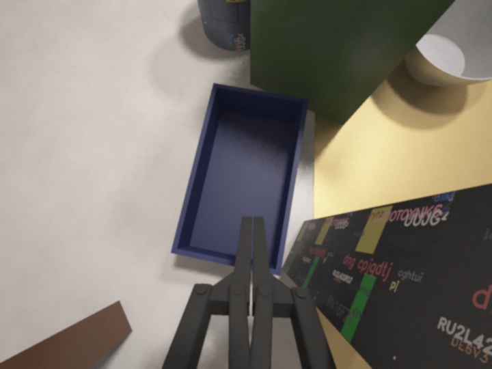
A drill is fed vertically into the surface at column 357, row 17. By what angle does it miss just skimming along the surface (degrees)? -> 0°
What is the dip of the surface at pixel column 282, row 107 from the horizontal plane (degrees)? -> 90°
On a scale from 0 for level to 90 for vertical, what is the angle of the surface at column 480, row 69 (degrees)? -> 58°
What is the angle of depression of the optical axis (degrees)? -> 79°
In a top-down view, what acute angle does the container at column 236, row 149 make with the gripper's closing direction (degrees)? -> 80°
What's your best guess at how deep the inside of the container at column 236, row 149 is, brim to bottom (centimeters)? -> 3.8 centimetres
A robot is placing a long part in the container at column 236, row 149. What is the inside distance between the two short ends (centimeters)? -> 13.3 centimetres
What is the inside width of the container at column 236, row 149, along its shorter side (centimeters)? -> 7.3 centimetres
